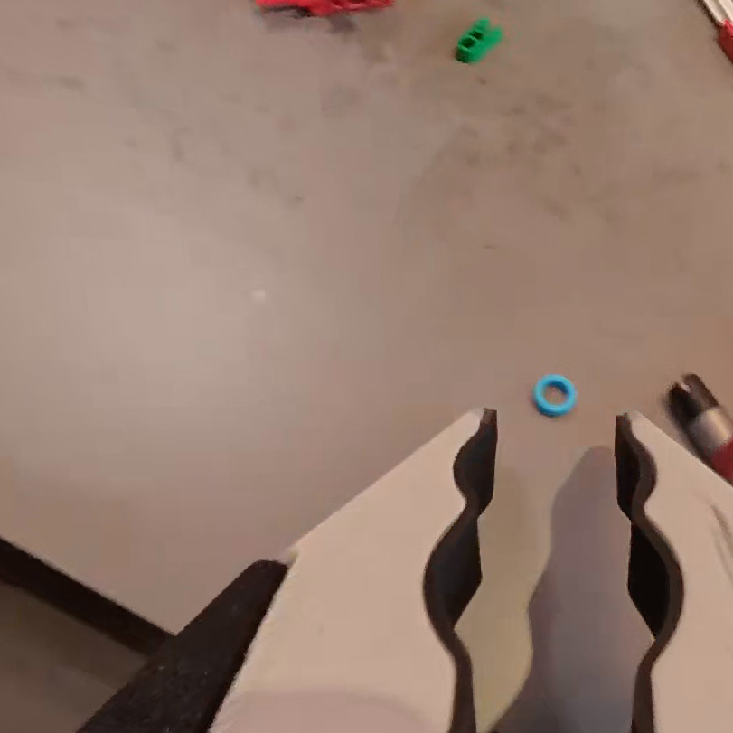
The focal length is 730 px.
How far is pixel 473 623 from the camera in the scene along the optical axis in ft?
0.468

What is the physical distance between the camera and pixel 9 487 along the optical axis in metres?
0.167

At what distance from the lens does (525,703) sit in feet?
0.437

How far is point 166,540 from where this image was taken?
158mm

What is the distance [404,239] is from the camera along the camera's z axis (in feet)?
0.618

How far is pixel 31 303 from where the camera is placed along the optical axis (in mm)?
188
